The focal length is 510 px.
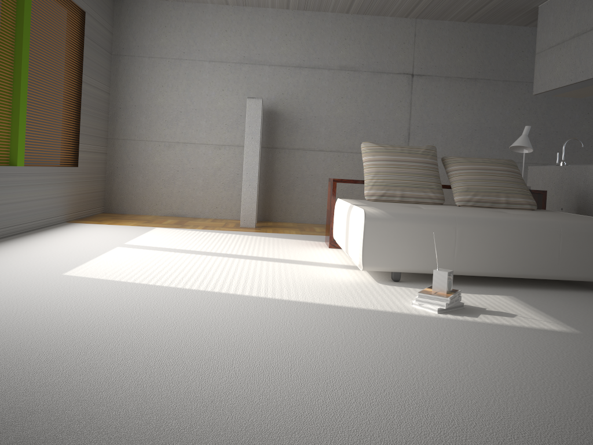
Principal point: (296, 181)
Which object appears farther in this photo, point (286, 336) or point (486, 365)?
point (286, 336)

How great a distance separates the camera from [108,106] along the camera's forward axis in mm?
7412

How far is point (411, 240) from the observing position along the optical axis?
144 inches

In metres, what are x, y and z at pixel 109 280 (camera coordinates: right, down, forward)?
(-1.20, 0.64, 3.29)

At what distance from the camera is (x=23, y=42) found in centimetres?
487

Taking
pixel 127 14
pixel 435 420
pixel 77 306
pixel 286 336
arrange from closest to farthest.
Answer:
pixel 435 420 → pixel 286 336 → pixel 77 306 → pixel 127 14

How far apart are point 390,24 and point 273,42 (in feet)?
5.82

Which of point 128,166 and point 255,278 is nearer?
point 255,278

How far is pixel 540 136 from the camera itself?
7.77m

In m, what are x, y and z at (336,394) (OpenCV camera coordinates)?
(0.14, 0.74, 1.79)

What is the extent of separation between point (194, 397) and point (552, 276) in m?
2.99

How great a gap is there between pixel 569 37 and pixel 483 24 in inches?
71.5

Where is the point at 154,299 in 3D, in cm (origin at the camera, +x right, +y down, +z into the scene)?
(-80, 67, 289)

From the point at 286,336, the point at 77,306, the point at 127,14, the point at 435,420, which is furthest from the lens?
the point at 127,14

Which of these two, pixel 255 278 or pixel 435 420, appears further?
pixel 255 278

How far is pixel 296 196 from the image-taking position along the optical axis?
25.0ft

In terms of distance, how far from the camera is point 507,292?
3.62 metres

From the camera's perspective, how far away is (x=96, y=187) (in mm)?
7140

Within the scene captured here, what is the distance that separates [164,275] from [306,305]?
44.5 inches

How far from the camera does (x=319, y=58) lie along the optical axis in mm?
7595

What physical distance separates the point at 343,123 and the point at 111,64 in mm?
3498

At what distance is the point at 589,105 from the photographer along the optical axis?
25.6 ft

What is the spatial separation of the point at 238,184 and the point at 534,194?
13.1 ft
